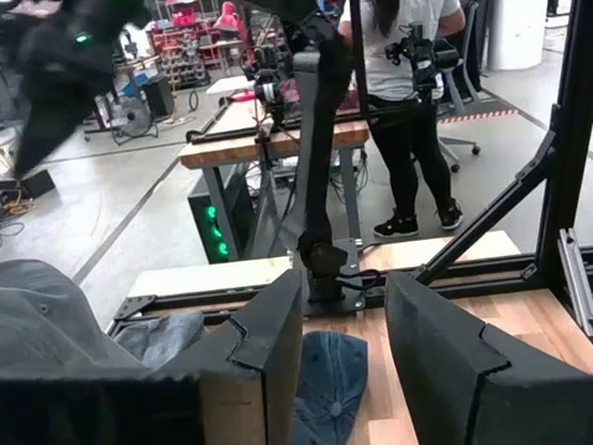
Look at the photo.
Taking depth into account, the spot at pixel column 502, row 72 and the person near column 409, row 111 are 4.258 metres apart.
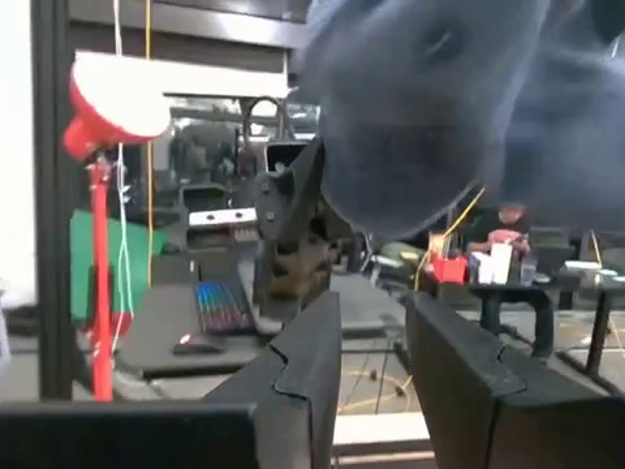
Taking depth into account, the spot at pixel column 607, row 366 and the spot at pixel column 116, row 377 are 3.538 metres apart.
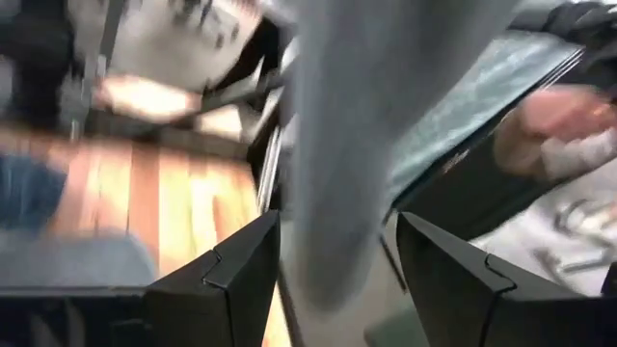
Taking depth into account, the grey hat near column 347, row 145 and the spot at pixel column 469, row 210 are 2.156 metres apart.
